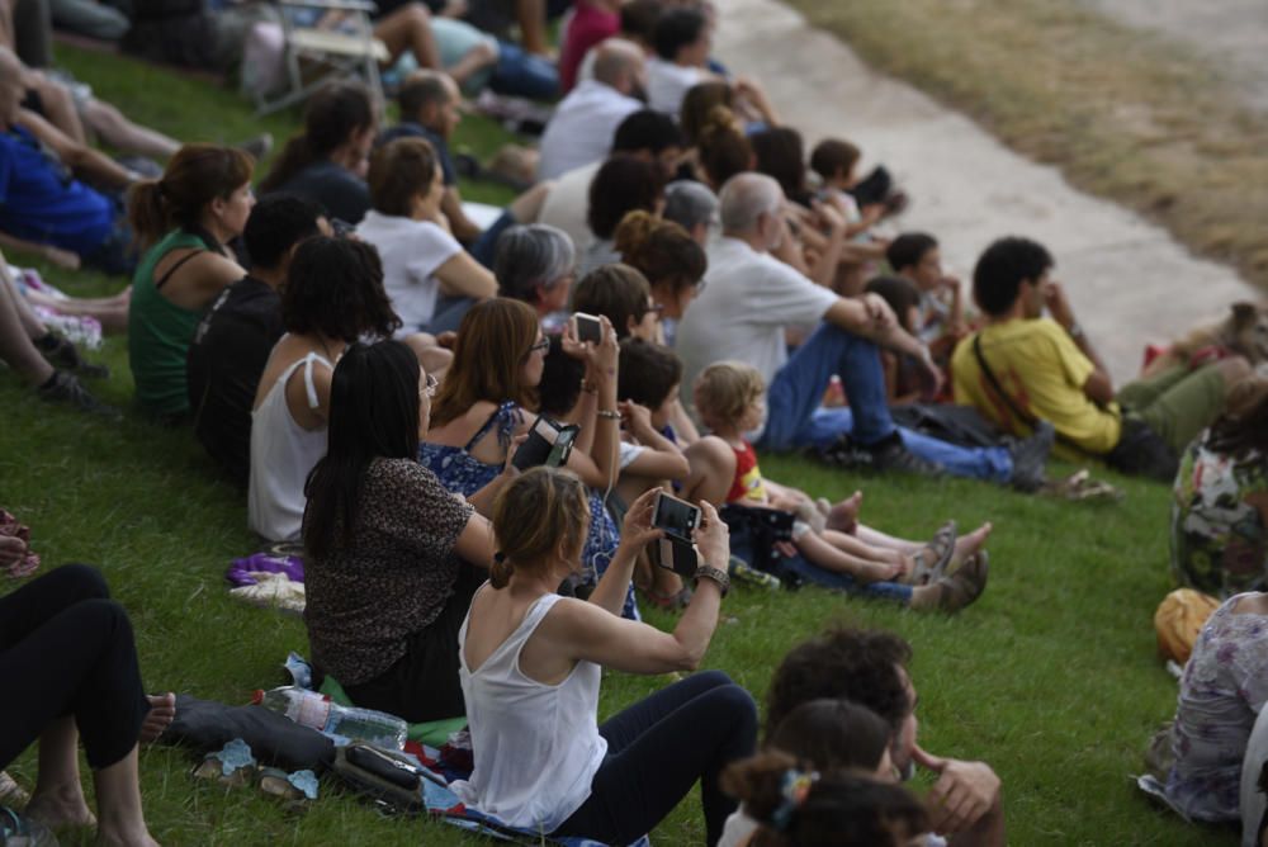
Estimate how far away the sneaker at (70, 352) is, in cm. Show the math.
Opposite edges: (44, 333), (104, 378)
True size across the view ≈ 32.9 cm
Apparent size = √((104 - 44)² + (378 - 333)²) = 75 px
Focal length ≈ 3600 px
Distance = focal length · true size / apparent size = 3600 · 32.9 / 75 = 1579.2 cm
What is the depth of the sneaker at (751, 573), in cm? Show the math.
Opposite edges: (730, 560), (781, 587)
True size across the view ≈ 23.0 cm
Apparent size = √((781 - 730)² + (587 - 560)²) = 58 px
Distance = focal length · true size / apparent size = 3600 · 23.0 / 58 = 1427.6 cm
